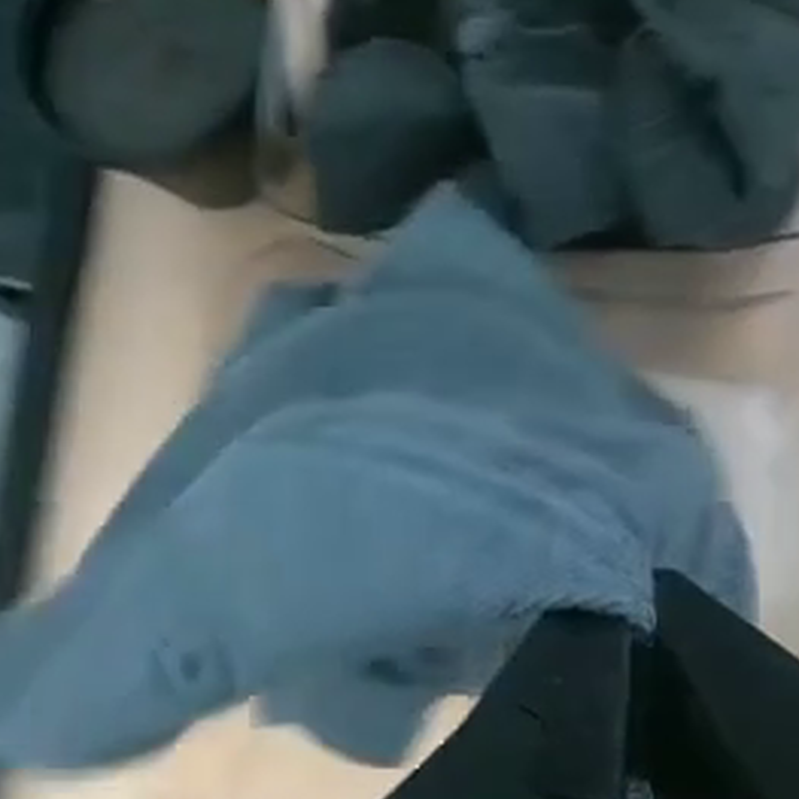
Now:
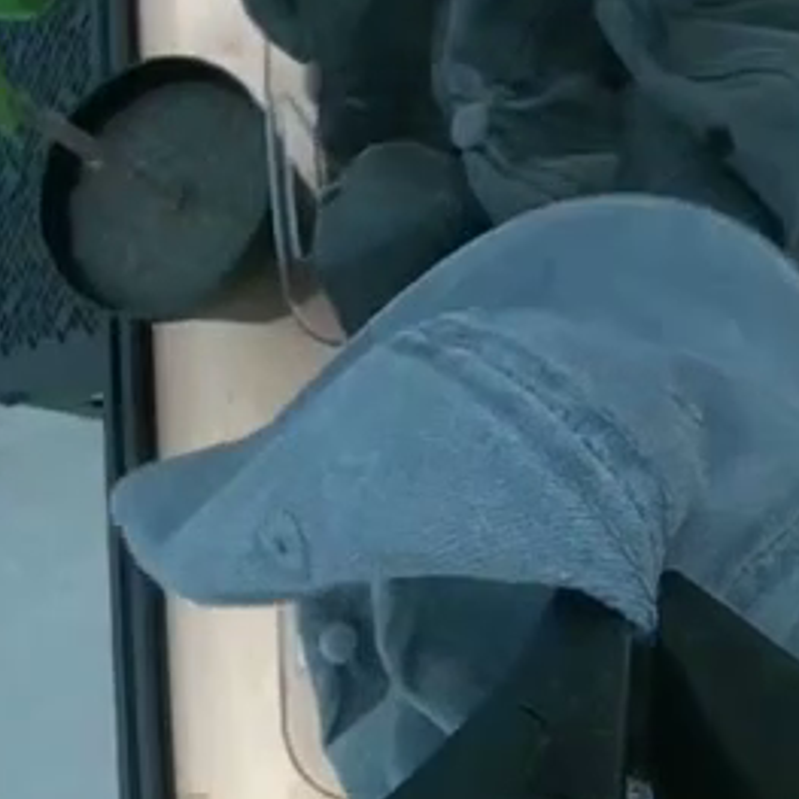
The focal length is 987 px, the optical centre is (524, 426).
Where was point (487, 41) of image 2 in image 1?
out of view
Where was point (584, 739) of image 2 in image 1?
on the gripper
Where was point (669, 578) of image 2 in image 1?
on the gripper
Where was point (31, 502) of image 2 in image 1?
out of view
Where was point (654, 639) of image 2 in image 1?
on the gripper
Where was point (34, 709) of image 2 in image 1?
out of view
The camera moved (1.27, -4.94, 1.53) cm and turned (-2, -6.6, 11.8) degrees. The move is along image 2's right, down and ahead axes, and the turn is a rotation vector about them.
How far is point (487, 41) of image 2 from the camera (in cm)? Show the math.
Match in image 1: out of view, so can't triangulate
Depth by eye ≈ 36.4 cm
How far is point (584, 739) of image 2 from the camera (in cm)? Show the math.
Match in image 1: it moves with the camera, so can't triangulate
Depth by eye ≈ 6.7 cm
